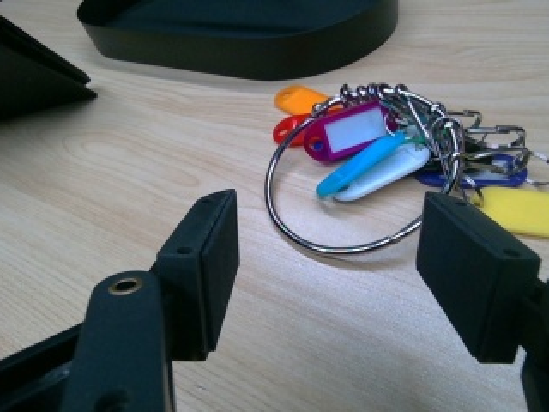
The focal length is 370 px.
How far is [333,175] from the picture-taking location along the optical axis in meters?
0.172

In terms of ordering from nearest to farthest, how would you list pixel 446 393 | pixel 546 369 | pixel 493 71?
pixel 546 369 → pixel 446 393 → pixel 493 71

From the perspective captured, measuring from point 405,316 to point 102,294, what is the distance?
0.104 metres

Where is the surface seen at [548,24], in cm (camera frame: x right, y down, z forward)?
(17.6, -11.6, 22.7)

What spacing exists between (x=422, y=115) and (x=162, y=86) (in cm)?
19.5

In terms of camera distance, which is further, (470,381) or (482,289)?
(470,381)

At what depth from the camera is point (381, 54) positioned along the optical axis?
0.245 metres

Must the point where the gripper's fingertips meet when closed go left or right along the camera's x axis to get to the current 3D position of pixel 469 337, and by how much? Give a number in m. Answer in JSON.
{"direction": "right", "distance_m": 0.025}

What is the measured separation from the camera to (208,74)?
27.6cm

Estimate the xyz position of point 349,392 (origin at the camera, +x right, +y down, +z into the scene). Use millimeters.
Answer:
(24, 61, 120)

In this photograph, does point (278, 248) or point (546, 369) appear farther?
point (278, 248)

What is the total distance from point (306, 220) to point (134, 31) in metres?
0.217

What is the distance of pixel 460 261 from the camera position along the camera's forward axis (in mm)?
79

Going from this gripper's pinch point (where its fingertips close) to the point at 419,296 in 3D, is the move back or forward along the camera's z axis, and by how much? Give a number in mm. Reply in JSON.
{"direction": "forward", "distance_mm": 23}

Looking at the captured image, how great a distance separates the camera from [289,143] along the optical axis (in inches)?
7.49

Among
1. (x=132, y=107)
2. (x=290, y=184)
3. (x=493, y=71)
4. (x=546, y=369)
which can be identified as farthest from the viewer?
(x=132, y=107)

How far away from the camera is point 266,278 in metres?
0.154

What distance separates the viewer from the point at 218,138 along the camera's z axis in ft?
0.734

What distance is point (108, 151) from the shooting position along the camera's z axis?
240mm

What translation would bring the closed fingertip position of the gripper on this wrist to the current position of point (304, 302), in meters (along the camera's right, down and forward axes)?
(-0.004, 0.031, 0.032)

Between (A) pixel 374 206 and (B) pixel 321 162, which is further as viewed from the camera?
(B) pixel 321 162

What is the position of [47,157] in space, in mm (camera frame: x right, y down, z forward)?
(-148, -32, 251)

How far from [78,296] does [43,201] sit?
8.0 centimetres

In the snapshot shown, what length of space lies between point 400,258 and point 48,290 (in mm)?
158

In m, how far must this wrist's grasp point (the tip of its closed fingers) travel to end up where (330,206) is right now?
0.061

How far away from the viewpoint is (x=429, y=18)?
0.863 feet

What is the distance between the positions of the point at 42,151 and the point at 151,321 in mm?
245
